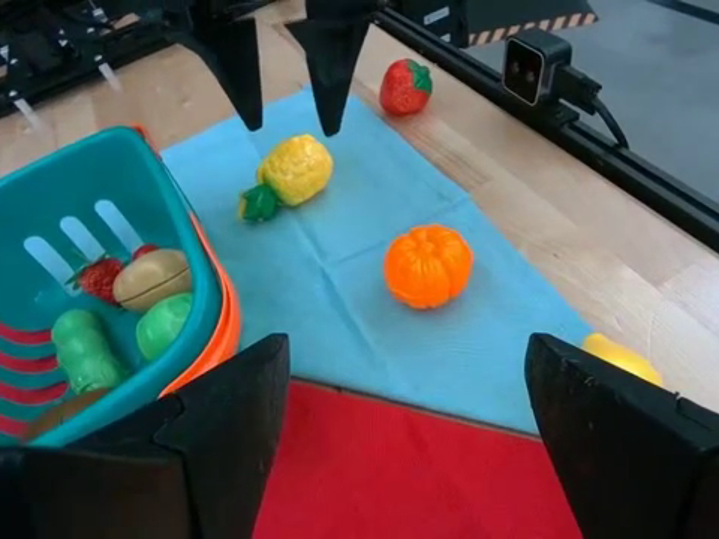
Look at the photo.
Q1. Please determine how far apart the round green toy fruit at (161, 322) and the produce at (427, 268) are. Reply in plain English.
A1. My estimate is 15.1 cm.

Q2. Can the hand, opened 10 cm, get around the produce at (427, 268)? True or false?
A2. true

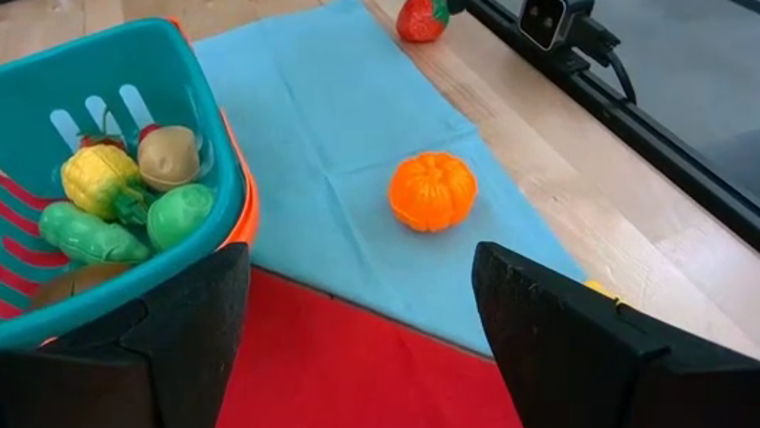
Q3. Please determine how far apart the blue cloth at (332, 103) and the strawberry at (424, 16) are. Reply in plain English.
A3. My estimate is 11.4 cm.

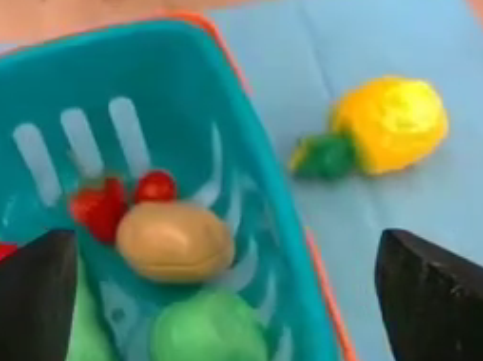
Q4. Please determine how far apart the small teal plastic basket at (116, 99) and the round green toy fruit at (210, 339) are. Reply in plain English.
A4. My estimate is 14.5 cm.

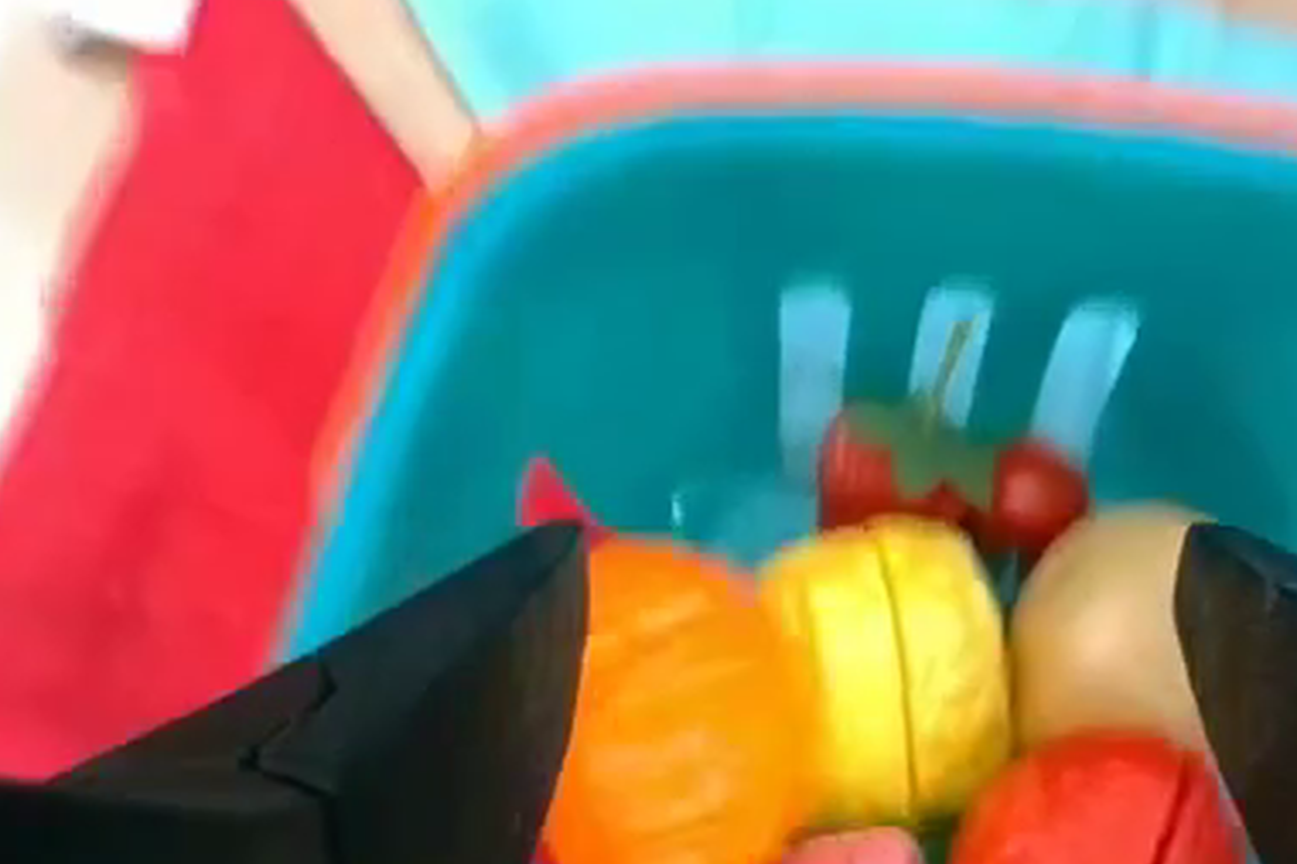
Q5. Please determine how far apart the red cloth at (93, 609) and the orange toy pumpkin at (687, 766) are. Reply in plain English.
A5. My estimate is 15.0 cm.

